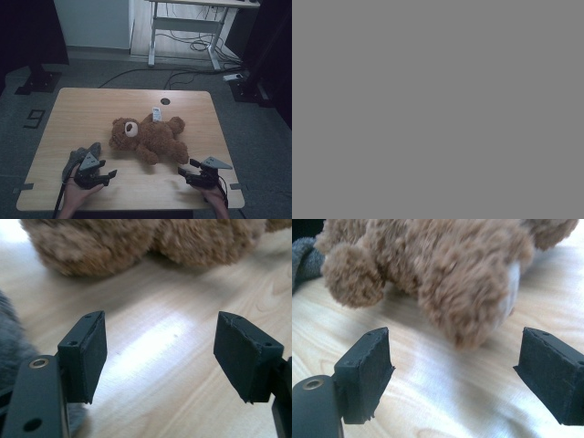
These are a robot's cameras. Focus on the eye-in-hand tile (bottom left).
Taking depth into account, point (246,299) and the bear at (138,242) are 14.2 cm apart.
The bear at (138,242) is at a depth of 18.4 cm.
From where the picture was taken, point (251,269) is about 26.6 cm away.
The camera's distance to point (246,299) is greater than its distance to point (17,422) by 18.1 cm.
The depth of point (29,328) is 16.9 cm.
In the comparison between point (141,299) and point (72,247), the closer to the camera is point (72,247).
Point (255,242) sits 19.2 cm from the camera.
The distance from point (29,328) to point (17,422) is 13.9 cm.
